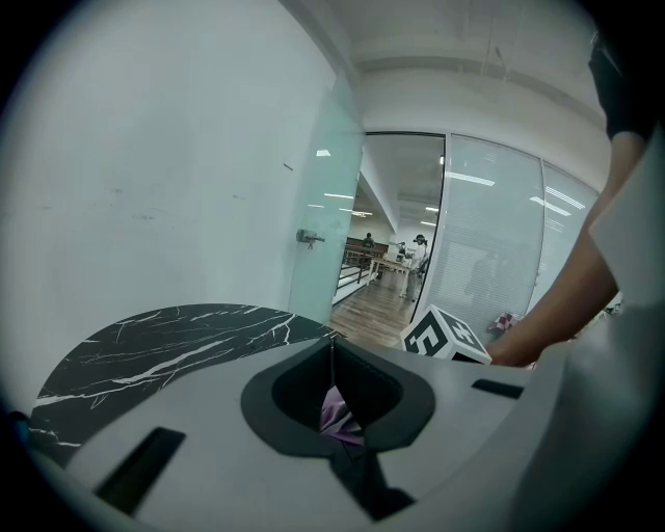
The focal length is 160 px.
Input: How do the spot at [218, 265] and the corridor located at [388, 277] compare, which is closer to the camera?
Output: The spot at [218, 265].
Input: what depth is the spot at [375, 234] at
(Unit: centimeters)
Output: About 331.5 centimeters.
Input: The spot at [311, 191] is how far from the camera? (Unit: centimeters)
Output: About 105.7 centimeters.
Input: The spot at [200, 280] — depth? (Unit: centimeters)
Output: About 56.4 centimeters.
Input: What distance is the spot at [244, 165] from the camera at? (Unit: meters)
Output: About 0.616 meters.
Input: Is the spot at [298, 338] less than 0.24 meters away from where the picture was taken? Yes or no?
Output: No.
